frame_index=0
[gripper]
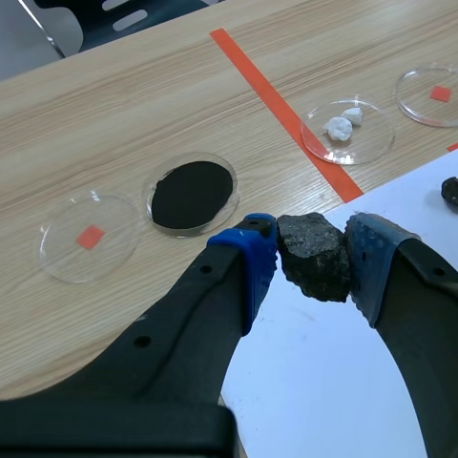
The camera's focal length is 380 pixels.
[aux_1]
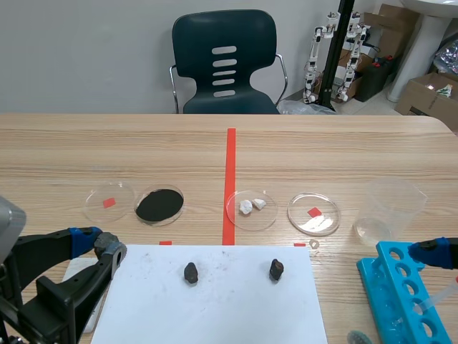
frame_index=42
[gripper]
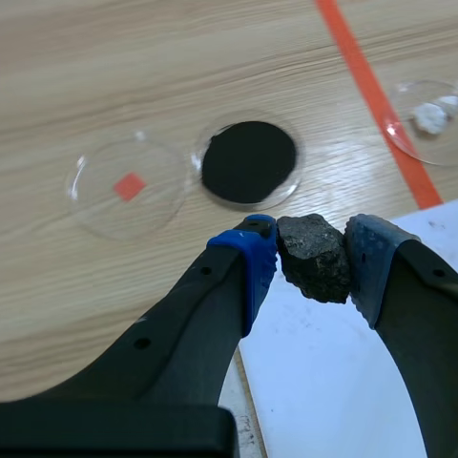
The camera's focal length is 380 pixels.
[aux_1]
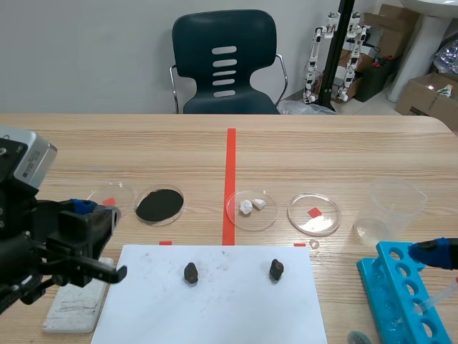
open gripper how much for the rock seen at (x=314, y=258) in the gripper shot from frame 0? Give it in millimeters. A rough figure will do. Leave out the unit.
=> 25
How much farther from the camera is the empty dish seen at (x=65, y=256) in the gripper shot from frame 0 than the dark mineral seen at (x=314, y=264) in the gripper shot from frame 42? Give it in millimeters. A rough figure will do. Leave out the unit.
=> 193
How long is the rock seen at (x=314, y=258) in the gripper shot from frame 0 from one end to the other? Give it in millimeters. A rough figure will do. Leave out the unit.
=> 35
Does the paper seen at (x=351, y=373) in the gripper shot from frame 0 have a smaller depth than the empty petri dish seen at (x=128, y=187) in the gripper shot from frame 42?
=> Yep
